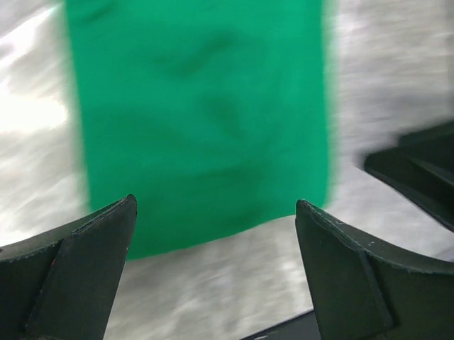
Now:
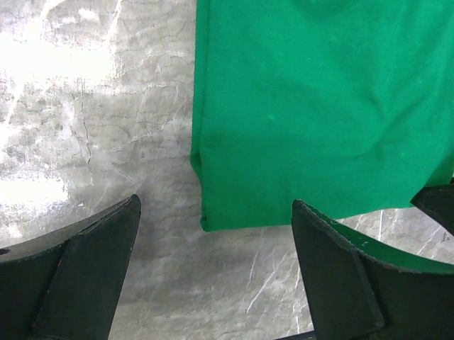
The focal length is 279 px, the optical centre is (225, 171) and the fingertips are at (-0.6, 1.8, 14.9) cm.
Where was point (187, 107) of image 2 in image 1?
[72, 168]
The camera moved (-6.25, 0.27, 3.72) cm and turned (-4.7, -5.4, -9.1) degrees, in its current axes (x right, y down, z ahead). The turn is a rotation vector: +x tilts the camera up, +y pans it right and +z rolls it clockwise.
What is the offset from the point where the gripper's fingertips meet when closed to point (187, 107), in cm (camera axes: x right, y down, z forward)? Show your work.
Match in image 1: (72, 168)
Lens distortion: small
With the camera's turn undone = (72, 168) rotated by (4.7, 5.4, 9.1) degrees = (108, 124)
Disparity in x = 108 − 187 = -79 px
Pixels from centre = 108 − 225 = -117 px
Depth = (focal length × move right − pixels from centre × move ahead) / disparity = (279 × (-6.25) − (-117) × 3.72) / (-79) = (-1743.75 − (-435.24)) / (-79) = -1308.51 / (-79) = 16.6 cm
Right of the camera = (x − centre x) × depth / focal length = (187 − 225) × 16.6 / 279 = -2.3 cm
Down from the camera = (y − centre y) × depth / focal length = (107 − 171) × 16.6 / 279 = -3.8 cm
Offset = (right, down, depth) − fingertips = (-2.3, -3.8, 16.6) − (-0.6, 1.8, 14.9) = (-1.7, -5.6, 1.7) cm
Would closing now pinch that exact spot? no
